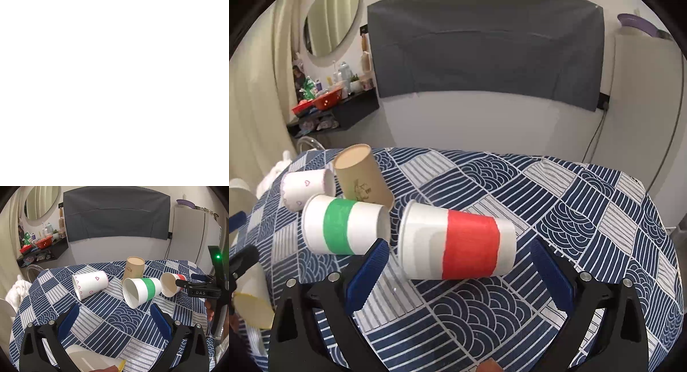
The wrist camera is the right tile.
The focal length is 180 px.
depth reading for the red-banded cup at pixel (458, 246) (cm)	12.4
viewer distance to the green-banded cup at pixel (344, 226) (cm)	14.1
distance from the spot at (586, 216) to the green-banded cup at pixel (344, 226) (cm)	30.0
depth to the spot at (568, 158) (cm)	83.4
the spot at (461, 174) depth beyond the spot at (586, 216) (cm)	7.5
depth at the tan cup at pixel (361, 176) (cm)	17.3
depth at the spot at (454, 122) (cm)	87.0
